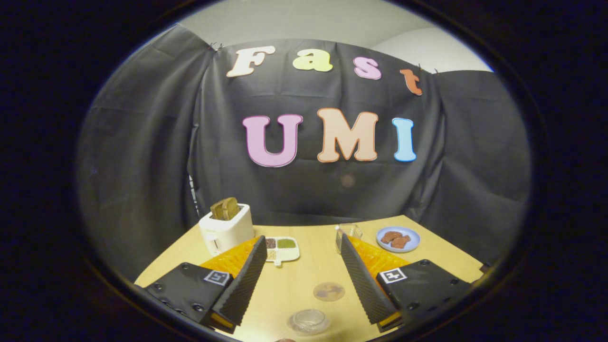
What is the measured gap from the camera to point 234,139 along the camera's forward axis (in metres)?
0.702

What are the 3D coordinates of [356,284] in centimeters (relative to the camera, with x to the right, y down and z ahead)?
(3.5, 9.0, 8.3)

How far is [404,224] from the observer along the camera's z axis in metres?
0.670

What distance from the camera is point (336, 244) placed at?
1.685 feet

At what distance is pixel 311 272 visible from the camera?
0.369 metres

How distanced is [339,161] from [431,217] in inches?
39.62

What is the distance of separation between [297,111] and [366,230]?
2.403 ft

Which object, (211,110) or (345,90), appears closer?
(211,110)

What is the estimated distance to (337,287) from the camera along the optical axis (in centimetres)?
31.0

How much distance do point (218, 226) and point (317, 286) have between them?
0.321 m

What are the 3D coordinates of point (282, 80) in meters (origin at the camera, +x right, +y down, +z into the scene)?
(-0.140, -0.608, 0.685)

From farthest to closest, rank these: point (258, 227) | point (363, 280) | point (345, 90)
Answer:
point (345, 90) → point (258, 227) → point (363, 280)

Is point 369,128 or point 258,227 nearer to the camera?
point 258,227

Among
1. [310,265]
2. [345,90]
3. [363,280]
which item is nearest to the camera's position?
[363,280]

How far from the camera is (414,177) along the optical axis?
851 mm

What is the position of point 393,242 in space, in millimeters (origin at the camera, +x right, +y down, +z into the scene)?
(329, 292, 494)

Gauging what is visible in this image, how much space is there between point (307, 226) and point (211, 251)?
1.351 feet

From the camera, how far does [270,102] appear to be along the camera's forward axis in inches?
27.45

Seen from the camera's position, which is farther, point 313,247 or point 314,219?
point 314,219

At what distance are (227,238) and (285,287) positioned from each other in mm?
215

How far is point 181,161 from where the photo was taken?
0.601m

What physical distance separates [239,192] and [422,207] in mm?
1201

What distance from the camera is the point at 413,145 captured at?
2.783 feet
